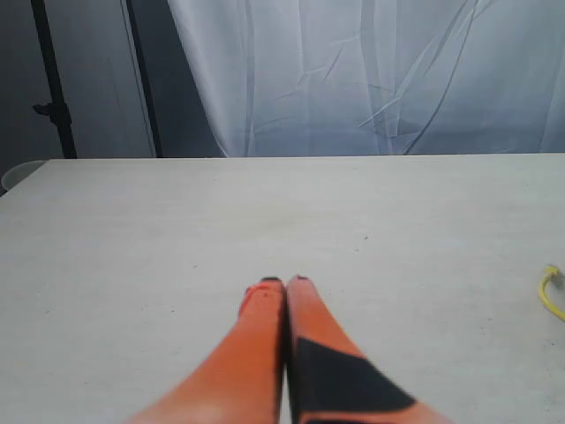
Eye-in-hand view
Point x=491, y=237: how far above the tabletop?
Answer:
0.0 cm
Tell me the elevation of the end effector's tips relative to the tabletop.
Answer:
19.3 cm
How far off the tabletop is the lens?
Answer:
27.8 cm
